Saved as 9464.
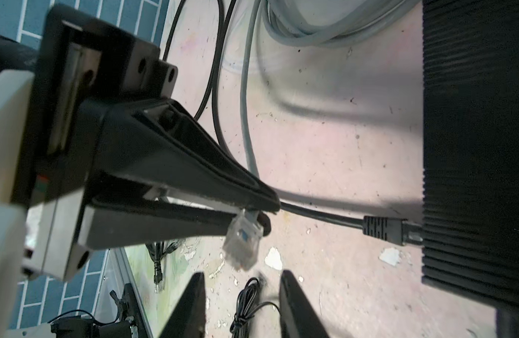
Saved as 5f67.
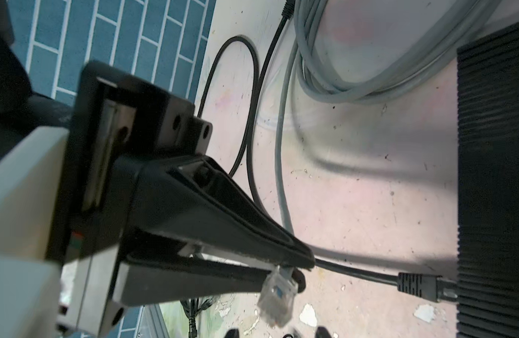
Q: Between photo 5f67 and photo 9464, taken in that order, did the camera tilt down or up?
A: down
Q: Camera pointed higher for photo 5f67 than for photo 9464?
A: yes
